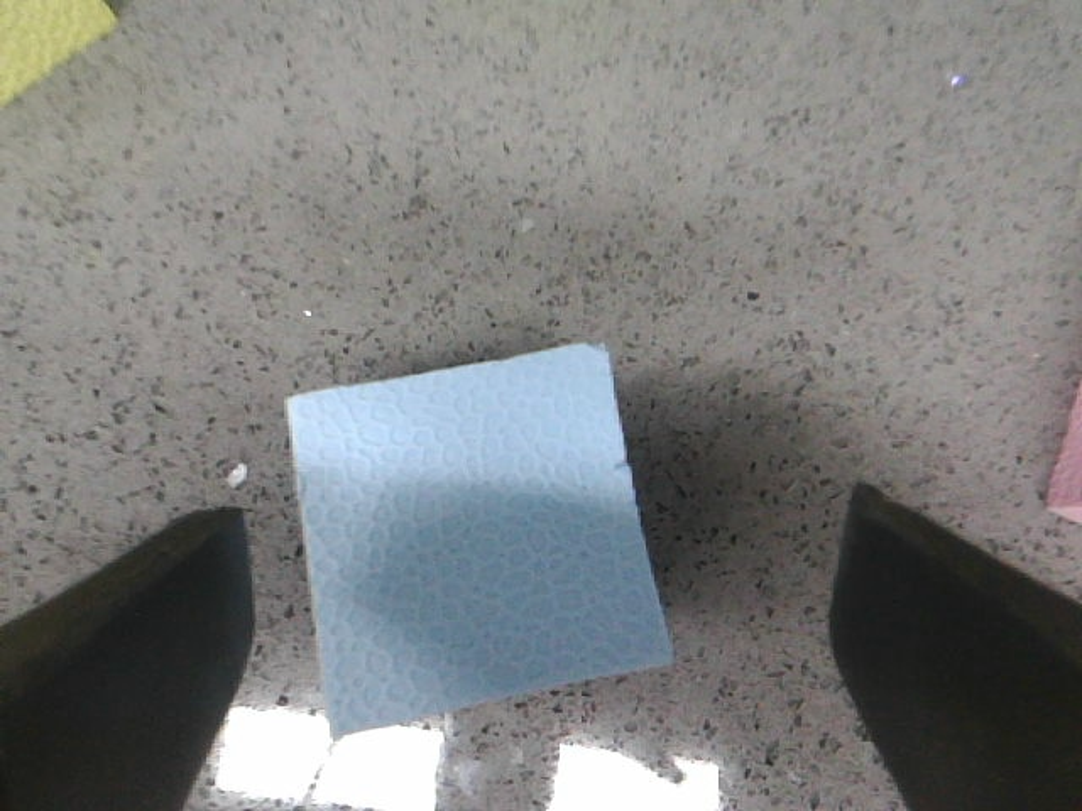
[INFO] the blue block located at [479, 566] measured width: 2.3 in
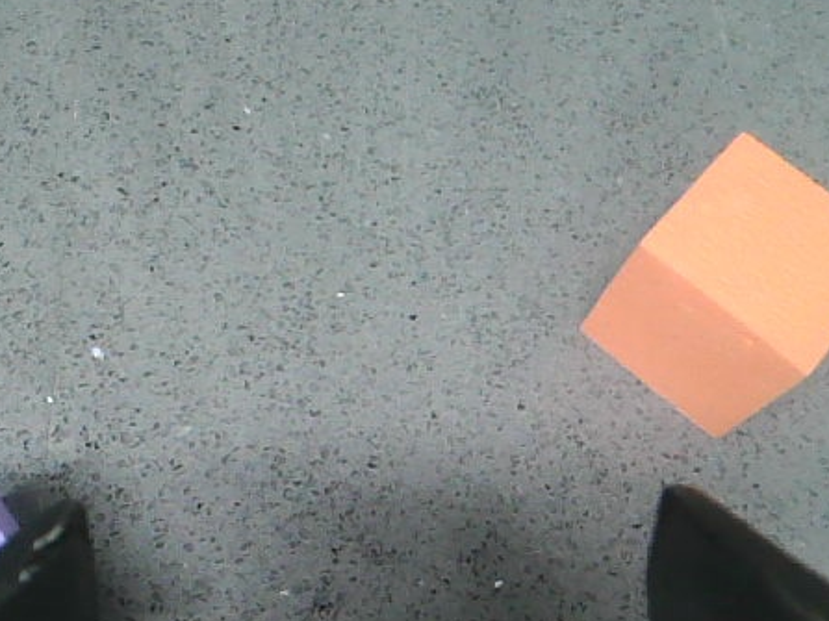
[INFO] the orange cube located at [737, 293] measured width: 2.3 in
